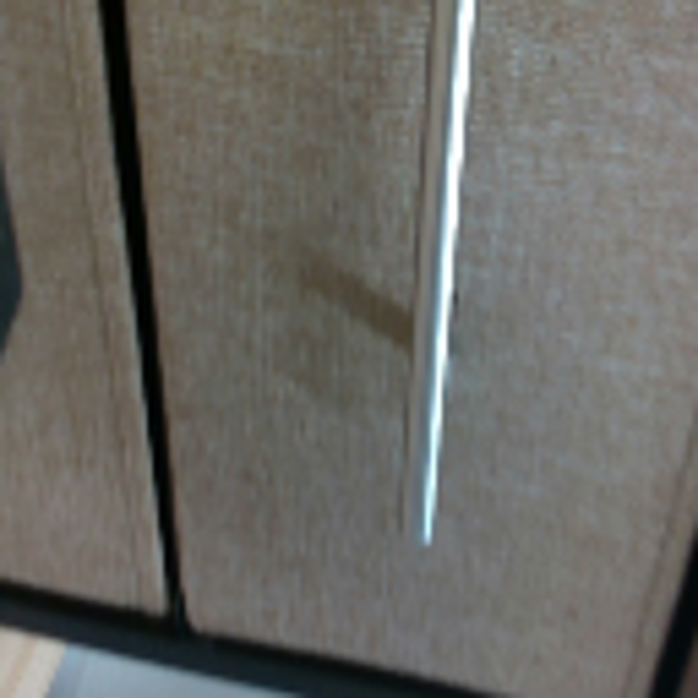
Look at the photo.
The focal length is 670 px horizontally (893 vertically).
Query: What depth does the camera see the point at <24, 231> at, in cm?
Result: 25.1
